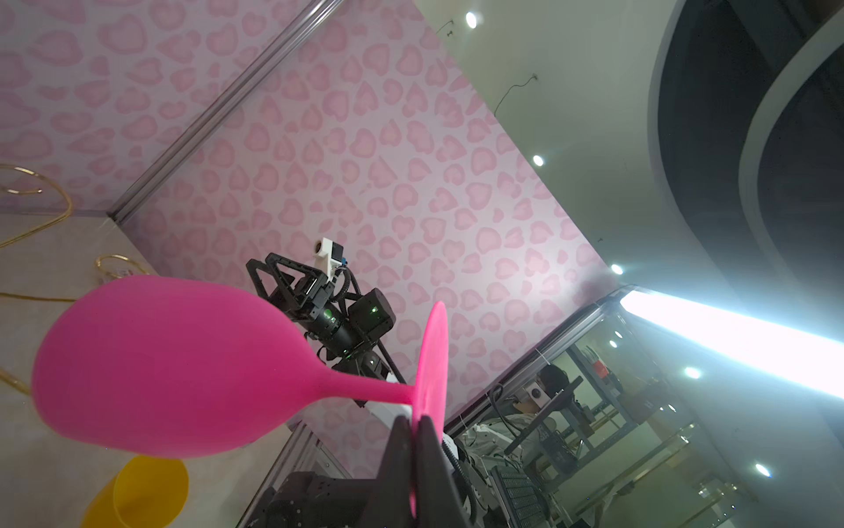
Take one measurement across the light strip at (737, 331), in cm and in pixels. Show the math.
Real size ~ 6.9 cm
Edge pixels: (729, 357), (743, 315)
Size in pixels = sqrt((743 - 729)**2 + (357 - 315)**2) = 44 px
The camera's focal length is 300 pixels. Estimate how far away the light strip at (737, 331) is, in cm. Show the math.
Depth = focal length * real size / size in pixels = 300 * 6.9 / 44 = 47.0 cm
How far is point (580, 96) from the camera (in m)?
2.012
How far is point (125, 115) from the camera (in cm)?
61.9
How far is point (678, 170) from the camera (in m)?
1.882
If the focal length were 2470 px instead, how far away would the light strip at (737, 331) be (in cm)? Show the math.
Depth = focal length * real size / size in pixels = 2470 * 6.9 / 44 = 387.3 cm
